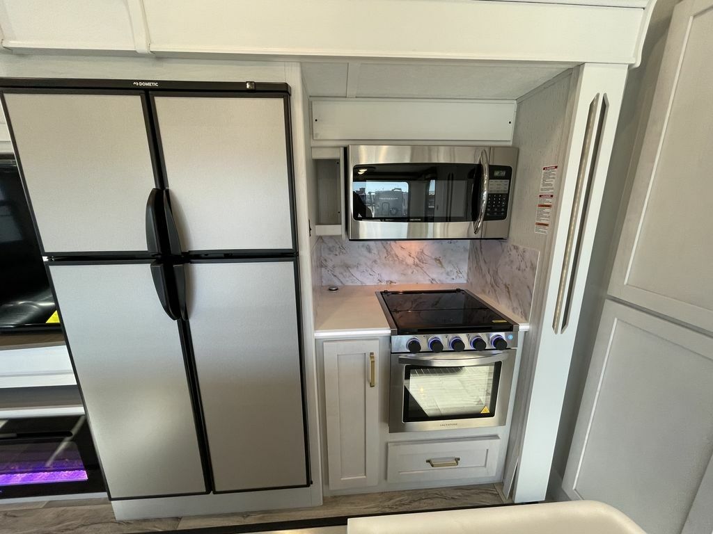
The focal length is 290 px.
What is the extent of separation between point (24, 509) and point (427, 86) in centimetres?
290

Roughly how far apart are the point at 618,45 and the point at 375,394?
5.42ft

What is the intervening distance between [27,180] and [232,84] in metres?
0.79

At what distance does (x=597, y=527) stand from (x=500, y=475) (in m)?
1.29

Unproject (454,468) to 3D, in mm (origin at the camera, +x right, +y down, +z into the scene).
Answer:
(515, 1061, 1515)

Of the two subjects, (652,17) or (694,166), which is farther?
(652,17)

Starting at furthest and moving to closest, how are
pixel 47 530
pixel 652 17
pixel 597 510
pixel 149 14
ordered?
pixel 47 530
pixel 652 17
pixel 149 14
pixel 597 510

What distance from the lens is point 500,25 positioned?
38.5 inches

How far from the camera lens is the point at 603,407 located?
1.27 metres

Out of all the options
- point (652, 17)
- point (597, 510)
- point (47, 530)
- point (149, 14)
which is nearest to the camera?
point (597, 510)

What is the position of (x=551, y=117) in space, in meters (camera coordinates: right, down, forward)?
(0.82, -0.63, 1.21)

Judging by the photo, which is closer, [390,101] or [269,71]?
[269,71]

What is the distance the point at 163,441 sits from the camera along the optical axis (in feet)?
4.19

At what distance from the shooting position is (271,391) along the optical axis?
124 cm

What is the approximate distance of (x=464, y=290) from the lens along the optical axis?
1799 mm

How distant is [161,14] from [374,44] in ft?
2.25

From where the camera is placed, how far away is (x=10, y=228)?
115 centimetres

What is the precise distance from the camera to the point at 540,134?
1272 millimetres

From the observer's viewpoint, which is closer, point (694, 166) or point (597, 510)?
point (597, 510)

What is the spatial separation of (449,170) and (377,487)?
1684 mm

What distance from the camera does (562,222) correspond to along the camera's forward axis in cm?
115

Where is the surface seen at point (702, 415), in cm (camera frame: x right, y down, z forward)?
(111, 48, 92)

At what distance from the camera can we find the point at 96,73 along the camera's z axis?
3.24ft
